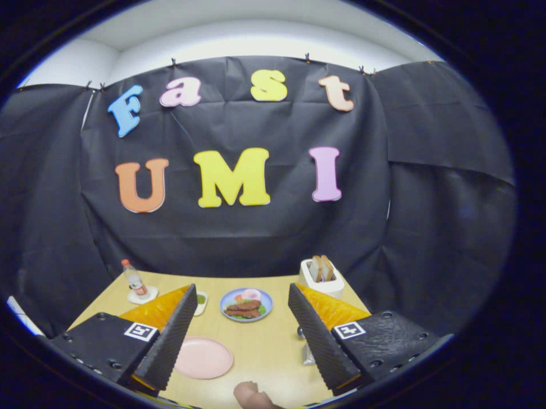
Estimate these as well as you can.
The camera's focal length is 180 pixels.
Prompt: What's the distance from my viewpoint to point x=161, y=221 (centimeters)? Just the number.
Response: 78.5

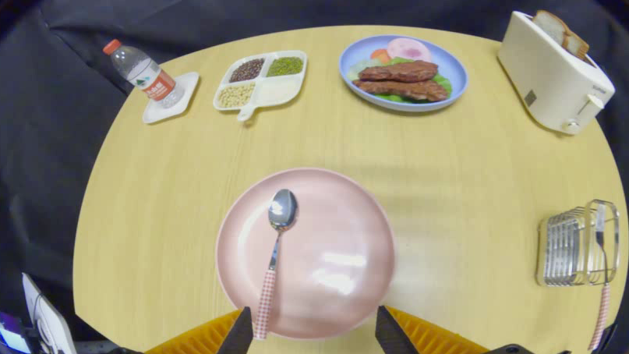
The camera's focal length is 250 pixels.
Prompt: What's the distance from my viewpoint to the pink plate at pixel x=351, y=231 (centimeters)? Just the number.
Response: 27.1

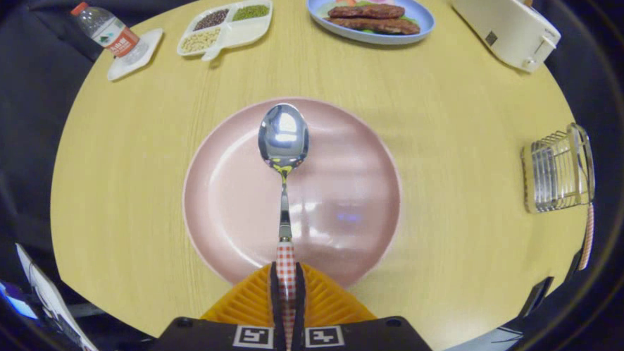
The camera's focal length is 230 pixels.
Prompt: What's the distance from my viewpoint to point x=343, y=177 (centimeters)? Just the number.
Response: 21.2

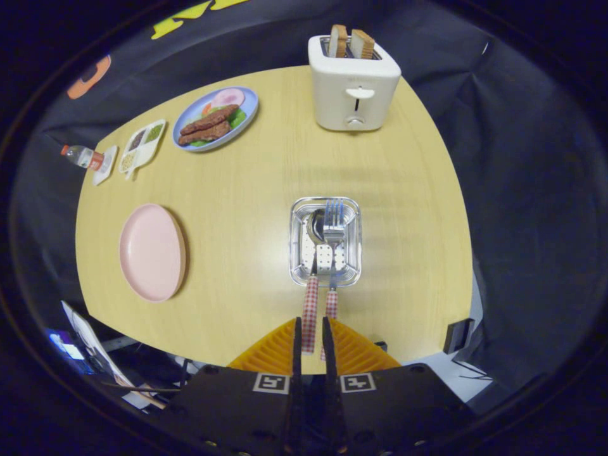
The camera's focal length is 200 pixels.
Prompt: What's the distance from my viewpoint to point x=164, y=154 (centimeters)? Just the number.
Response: 36.1

